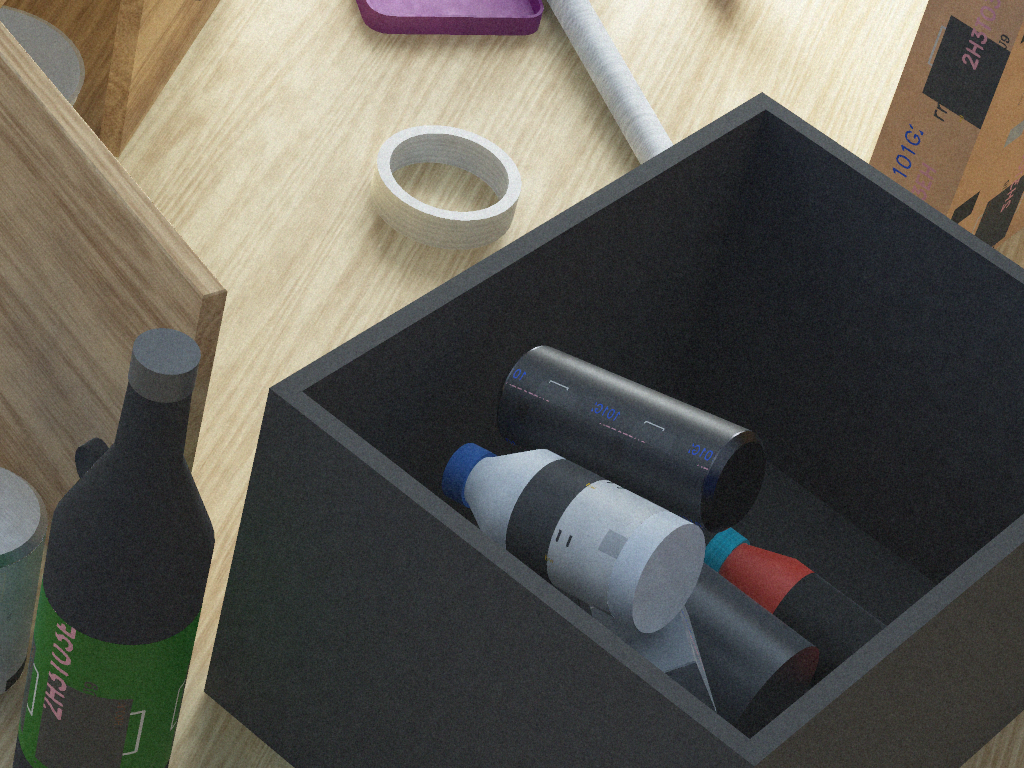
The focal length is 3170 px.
**Judge whether the can at (x=632, y=437) lies more than 73 centimetres away from the camera. Answer yes or no.**
yes

**Estimate how far from the lens the bottle at (x=581, y=532) is. Report lengths in centimetres. A rough figure will do. Don't use digits.**
one hundred fifty-two centimetres

**Is pixel (x=547, y=330) less than 90 centimetres out from the lens? Answer yes or no.**
no

